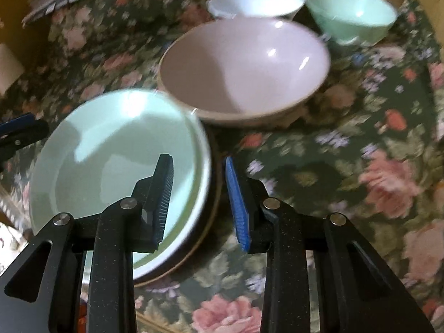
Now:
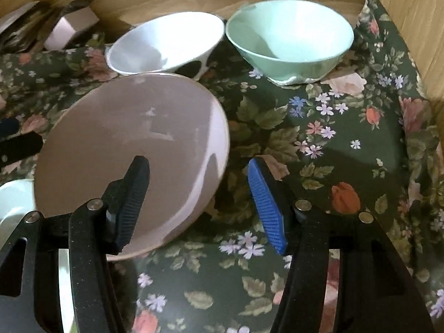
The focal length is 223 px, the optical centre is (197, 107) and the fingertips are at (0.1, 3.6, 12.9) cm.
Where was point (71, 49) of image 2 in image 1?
out of view
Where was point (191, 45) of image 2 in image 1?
[277, 8]
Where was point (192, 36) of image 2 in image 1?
[277, 3]
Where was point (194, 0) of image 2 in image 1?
out of view
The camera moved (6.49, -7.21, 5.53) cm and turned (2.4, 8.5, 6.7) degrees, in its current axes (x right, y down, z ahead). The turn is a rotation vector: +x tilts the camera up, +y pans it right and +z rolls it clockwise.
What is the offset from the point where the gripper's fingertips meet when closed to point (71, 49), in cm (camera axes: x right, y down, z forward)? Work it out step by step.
Same point in image 1: out of view, so can't triangulate
Depth ≈ 27.6 cm
Right of the camera ≈ -18.2 cm
Down from the camera ≈ -8.4 cm
Offset = (right, down, depth) − fingertips = (-18.2, -8.4, 27.6) − (0.1, 3.6, 12.9) = (-18.3, -12.0, 14.7) cm
If I closed now, would that point be between the fingertips? no
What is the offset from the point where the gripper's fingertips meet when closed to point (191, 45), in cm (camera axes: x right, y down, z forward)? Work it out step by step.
Same point in image 1: (277, 8)
Lens distortion: too large to triangulate
Depth ≈ 29.4 cm
Right of the camera ≈ -0.8 cm
Down from the camera ≈ -8.4 cm
Offset = (right, down, depth) − fingertips = (-0.8, -8.4, 29.4) − (0.1, 3.6, 12.9) = (-0.9, -12.0, 16.5) cm
If I closed now, would that point be between the fingertips? no
